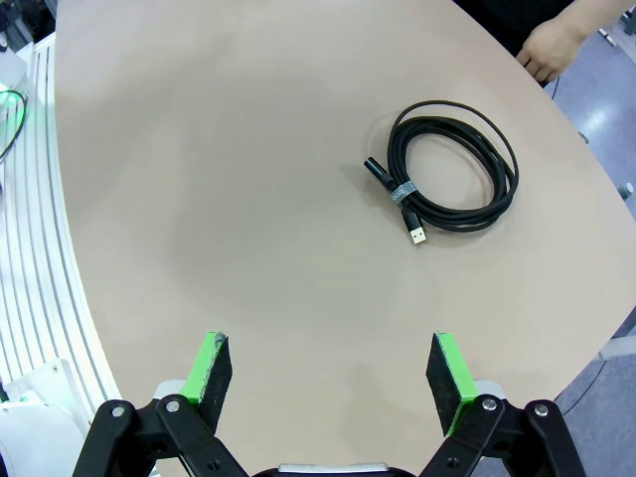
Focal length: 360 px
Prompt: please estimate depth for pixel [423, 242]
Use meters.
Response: roughly 0.315 m

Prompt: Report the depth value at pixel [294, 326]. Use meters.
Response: roughly 0.290 m

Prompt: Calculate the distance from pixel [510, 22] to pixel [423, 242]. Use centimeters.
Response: roughly 52.4 cm

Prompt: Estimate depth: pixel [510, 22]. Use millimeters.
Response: roughly 503 mm

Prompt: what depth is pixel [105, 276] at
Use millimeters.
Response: roughly 299 mm

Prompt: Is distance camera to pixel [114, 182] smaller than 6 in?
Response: no

